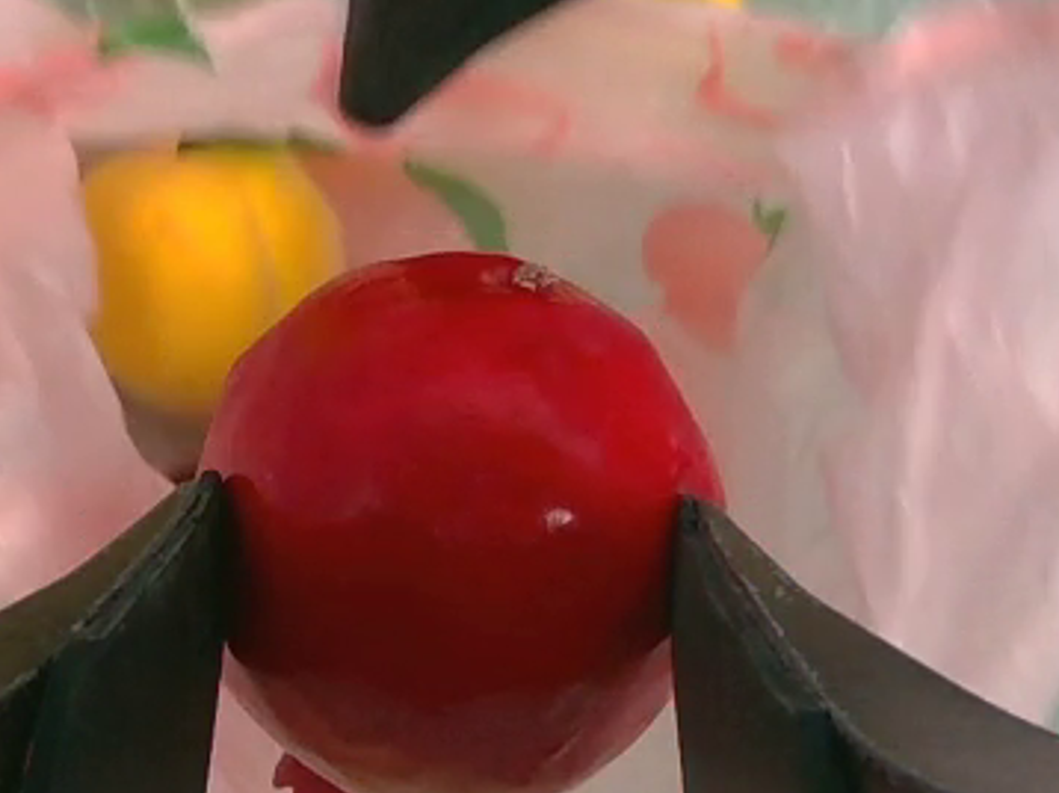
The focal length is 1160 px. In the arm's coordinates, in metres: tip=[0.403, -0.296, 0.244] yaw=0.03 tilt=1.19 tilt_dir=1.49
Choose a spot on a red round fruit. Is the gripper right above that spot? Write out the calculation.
Red round fruit: at (459, 525)
Spot straight below the gripper: (461, 520)
Error right in the image: about -0.004 m
Error up in the image: about -0.004 m
Image right, in the arm's axes = (cos(yaw), sin(yaw)) = (cos(0.03), sin(0.03)) = (1.000, 0.030)
Image up, in the arm's axes = (-sin(yaw), cos(yaw)) = (-0.030, 1.000)
Move = error right * image right + error up * image up = -0.004 * (1.000, 0.030) + (-0.004) * (-0.030, 1.000) = (-0.004, -0.004) m
Goal = tip + move = (0.403, -0.296) + (-0.004, -0.004) = (0.399, -0.300) m
Distance to move = sqrt((-0.004)^2 + (-0.004)^2) = 0.006 m
Lined up (within 0.02 m)? 0.006 < 0.02, so yes
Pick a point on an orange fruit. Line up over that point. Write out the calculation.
Orange fruit: at (208, 258)
Spot straight below the gripper: (461, 520)
Error right in the image: about -0.036 m
Error up in the image: about 0.069 m
Image right, in the arm's axes = (cos(yaw), sin(yaw)) = (cos(0.03), sin(0.03)) = (1.000, 0.030)
Image up, in the arm's axes = (-sin(yaw), cos(yaw)) = (-0.030, 1.000)
Move = error right * image right + error up * image up = -0.036 * (1.000, 0.030) + 0.069 * (-0.030, 1.000) = (-0.038, 0.068) m
Goal = tip + move = (0.403, -0.296) + (-0.038, 0.068) = (0.365, -0.228) m
Distance to move = sqrt((-0.038)^2 + 0.068^2) = 0.078 m
Lined up before the move (within 0.02 m)? 0.078 >= 0.02, so no
